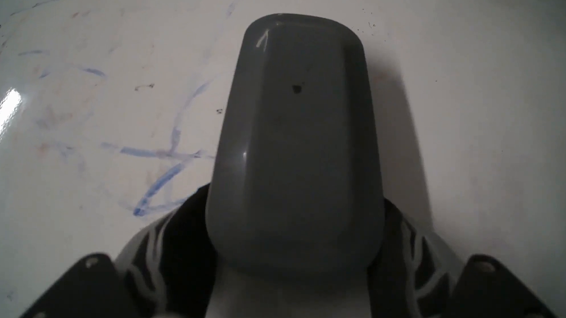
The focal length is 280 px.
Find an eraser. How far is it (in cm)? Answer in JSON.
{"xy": [294, 146], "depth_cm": 9.6}
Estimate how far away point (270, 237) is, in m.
0.08
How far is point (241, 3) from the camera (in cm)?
17.8
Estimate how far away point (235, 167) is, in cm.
9.1
